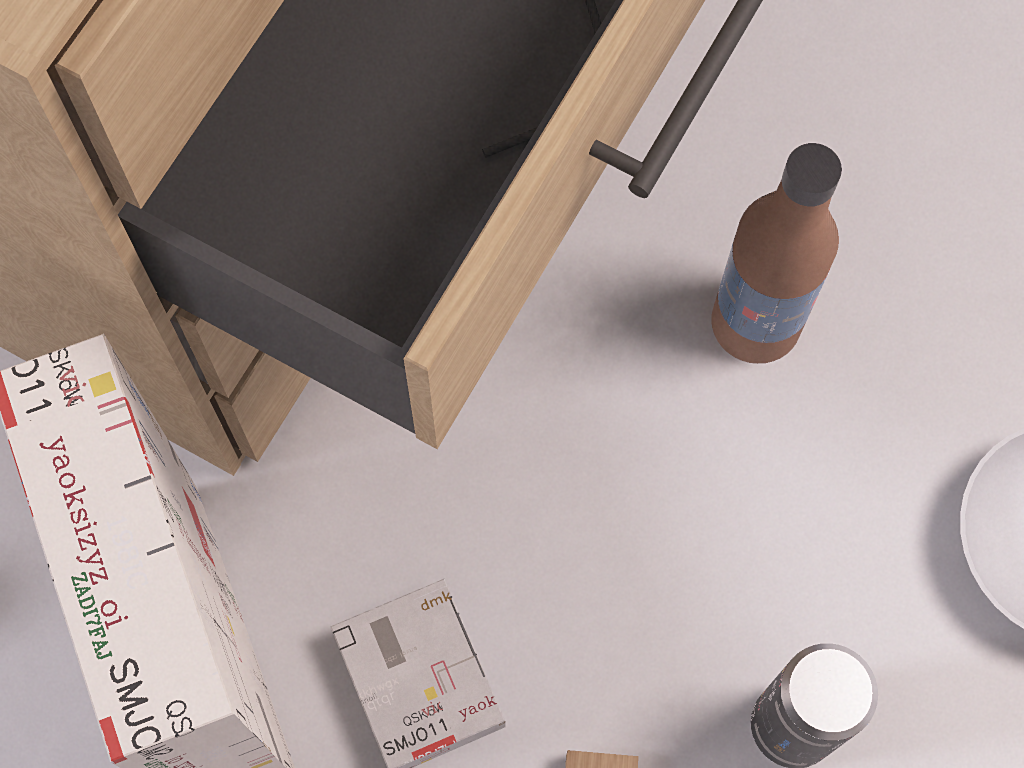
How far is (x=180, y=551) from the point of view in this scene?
851 millimetres

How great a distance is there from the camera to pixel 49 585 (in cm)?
112.1

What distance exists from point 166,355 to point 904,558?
488 mm

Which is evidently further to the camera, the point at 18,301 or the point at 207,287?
the point at 18,301

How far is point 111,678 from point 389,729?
0.278 metres

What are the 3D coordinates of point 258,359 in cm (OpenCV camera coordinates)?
(-14.7, -1.4, 103.6)

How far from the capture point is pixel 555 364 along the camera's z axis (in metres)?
1.170

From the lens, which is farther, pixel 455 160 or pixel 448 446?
pixel 448 446

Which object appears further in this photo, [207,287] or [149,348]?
[149,348]

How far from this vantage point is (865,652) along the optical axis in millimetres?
1110

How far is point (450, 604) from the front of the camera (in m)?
1.090

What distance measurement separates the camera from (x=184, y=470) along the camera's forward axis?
108.6 centimetres

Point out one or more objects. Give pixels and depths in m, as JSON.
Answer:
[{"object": "box", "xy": [418, 676], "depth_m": 1.076}, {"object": "can", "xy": [814, 705], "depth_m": 0.965}]

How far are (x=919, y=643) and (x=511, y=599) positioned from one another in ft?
0.839

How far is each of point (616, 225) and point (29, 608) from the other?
455 mm

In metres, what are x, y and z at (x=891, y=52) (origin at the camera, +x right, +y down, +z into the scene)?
(0.265, -0.232, 1.247)

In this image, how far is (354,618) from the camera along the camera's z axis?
108.7 centimetres

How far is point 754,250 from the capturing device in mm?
1035
